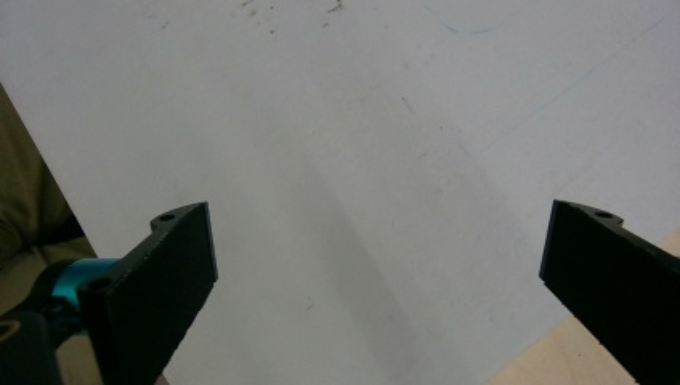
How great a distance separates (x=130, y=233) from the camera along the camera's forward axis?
0.235 metres

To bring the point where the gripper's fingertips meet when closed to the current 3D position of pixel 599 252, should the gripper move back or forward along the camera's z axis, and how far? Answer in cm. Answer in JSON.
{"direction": "back", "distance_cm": 3.4}

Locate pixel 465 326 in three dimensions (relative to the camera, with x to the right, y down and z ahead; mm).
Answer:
(82, 88, 226)

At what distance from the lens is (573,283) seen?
86 millimetres

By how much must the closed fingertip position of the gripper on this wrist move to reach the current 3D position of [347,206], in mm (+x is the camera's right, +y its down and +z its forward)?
(-3, 3, 128)

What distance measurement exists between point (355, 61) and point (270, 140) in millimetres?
88

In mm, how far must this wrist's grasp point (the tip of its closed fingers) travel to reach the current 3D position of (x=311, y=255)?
129

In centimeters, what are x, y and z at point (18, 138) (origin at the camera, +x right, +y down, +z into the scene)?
(-35.4, -5.9, 38.2)

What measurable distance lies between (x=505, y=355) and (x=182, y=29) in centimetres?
32.7

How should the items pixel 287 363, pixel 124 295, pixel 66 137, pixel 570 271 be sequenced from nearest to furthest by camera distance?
1. pixel 124 295
2. pixel 570 271
3. pixel 287 363
4. pixel 66 137

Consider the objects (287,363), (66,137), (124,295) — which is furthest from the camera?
(66,137)

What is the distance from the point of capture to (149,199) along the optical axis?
24.0 cm

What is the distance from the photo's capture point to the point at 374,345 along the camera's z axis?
0.731 ft

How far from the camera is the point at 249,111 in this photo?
25.3 cm

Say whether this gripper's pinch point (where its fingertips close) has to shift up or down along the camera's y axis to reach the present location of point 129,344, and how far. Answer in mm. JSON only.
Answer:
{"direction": "down", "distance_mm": 21}

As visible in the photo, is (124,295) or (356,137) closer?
(124,295)

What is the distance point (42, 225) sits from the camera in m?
0.420

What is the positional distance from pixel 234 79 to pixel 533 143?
22.3 centimetres

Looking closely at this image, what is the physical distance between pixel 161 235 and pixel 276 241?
0.160m

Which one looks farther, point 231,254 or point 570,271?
point 231,254

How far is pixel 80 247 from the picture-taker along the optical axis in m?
0.389

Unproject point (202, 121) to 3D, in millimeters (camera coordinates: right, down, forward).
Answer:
(-99, -51, 252)

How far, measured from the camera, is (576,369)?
22.4 centimetres

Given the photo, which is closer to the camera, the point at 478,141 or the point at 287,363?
the point at 287,363

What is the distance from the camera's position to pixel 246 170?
245mm

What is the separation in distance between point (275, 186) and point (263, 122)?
48 mm

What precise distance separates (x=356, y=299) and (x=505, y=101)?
180 millimetres
